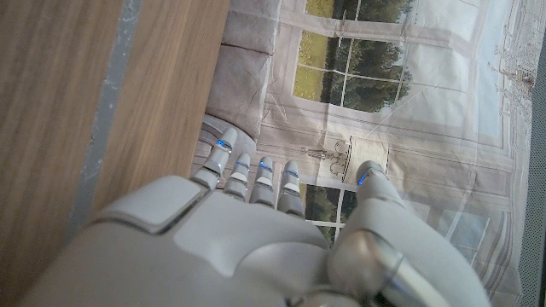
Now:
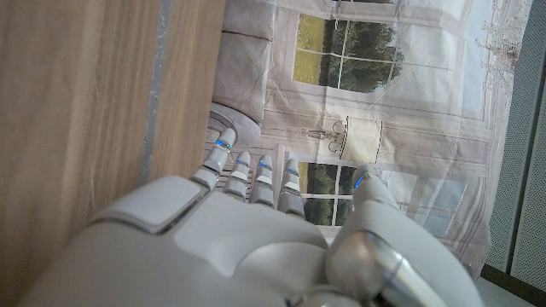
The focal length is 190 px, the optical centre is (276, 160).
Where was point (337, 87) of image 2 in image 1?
[340, 105]
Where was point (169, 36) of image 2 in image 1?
[140, 24]
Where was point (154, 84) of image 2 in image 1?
[112, 73]
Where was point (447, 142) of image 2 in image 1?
[463, 170]
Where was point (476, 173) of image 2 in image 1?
[499, 207]
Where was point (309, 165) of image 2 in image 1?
[308, 187]
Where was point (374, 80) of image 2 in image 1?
[380, 100]
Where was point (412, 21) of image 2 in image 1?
[419, 41]
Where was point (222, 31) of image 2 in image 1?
[221, 44]
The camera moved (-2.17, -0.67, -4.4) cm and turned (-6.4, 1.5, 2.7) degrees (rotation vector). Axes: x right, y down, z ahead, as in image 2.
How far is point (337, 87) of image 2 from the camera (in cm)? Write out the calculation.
Same point in image 1: (340, 105)
Lens distortion: small, but non-square pixels can throw off triangulation
Estimated depth ≈ 49.7 cm
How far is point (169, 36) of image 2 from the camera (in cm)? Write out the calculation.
Same point in image 1: (140, 24)
Lens distortion: small, but non-square pixels can throw off triangulation
Estimated depth ≈ 20.4 cm
